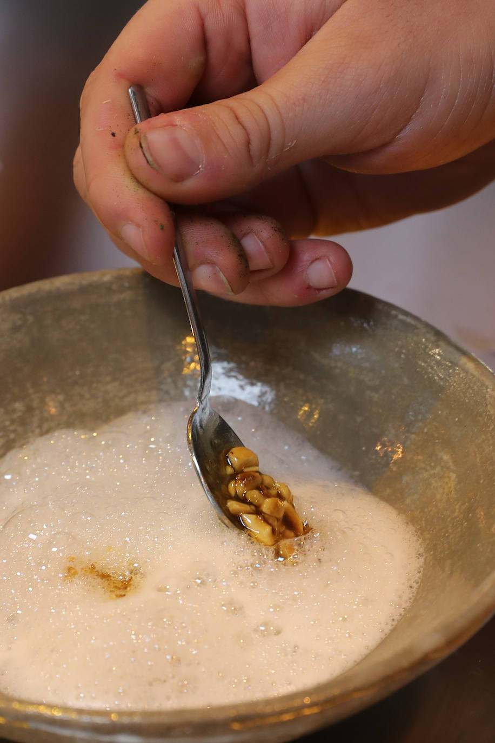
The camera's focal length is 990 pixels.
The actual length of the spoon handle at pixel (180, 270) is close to 0.087 m.
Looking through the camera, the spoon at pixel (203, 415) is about 0.273 m away.
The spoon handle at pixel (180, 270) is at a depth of 0.263 m.
